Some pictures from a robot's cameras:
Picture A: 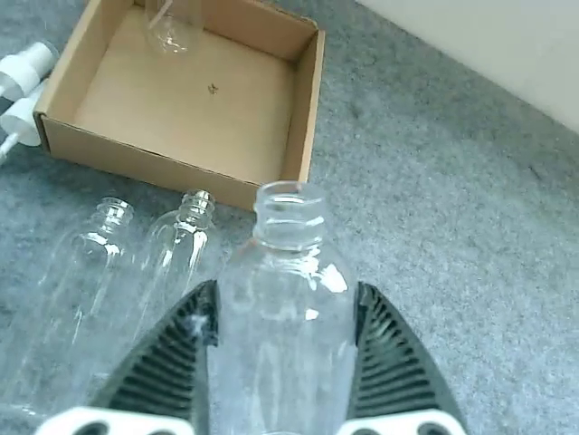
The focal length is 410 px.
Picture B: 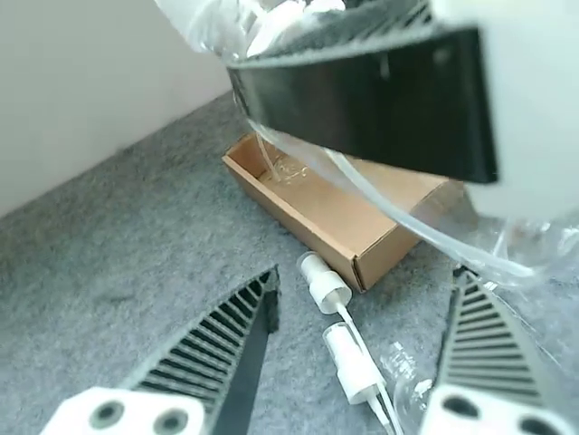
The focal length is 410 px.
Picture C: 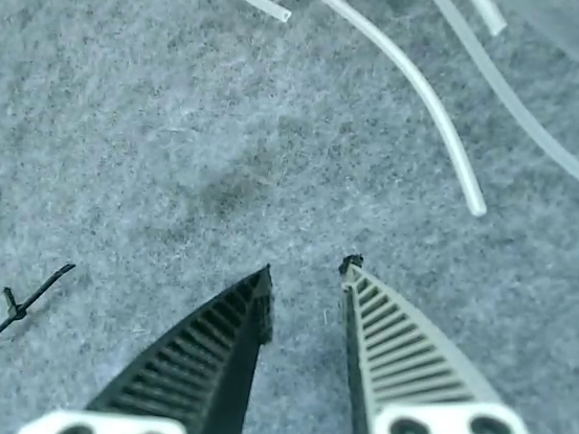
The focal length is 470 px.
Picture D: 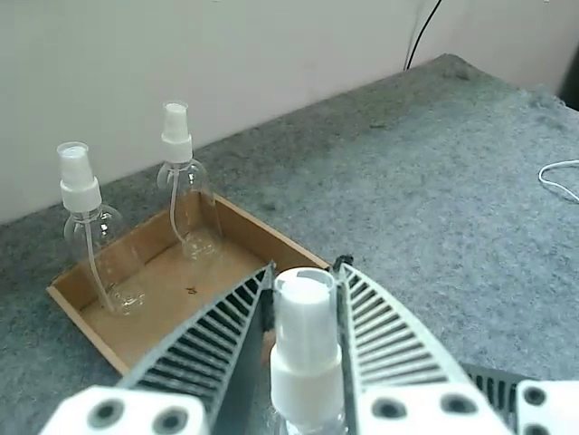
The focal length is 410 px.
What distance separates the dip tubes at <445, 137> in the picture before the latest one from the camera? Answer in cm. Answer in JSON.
{"answer_cm": 11.9}
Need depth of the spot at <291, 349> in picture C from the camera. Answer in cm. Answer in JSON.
{"answer_cm": 13.9}
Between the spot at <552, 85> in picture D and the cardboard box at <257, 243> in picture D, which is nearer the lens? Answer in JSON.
{"answer": "cardboard box at <257, 243> in picture D"}
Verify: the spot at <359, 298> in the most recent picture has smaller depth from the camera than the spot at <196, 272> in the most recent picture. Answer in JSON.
{"answer": true}
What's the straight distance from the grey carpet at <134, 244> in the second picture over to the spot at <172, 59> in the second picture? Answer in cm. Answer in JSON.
{"answer_cm": 19.4}
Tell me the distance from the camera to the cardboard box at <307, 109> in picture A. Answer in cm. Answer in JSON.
{"answer_cm": 28.9}
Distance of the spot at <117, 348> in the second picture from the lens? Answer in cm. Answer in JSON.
{"answer_cm": 30.0}
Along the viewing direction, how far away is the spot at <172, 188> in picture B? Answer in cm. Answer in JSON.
{"answer_cm": 39.1}
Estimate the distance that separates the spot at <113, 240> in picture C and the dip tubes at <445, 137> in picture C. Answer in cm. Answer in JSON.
{"answer_cm": 11.1}
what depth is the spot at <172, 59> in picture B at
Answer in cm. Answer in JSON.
{"answer_cm": 41.8}
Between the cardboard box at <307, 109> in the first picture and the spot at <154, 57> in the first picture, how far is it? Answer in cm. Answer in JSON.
{"answer_cm": 12.0}
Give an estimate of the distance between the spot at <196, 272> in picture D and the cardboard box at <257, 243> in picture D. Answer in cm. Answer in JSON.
{"answer_cm": 6.1}
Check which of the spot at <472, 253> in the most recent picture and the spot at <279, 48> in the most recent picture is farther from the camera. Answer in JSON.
{"answer": "spot at <279, 48> in the most recent picture"}
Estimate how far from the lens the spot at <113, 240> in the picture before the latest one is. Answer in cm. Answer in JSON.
{"answer_cm": 16.1}
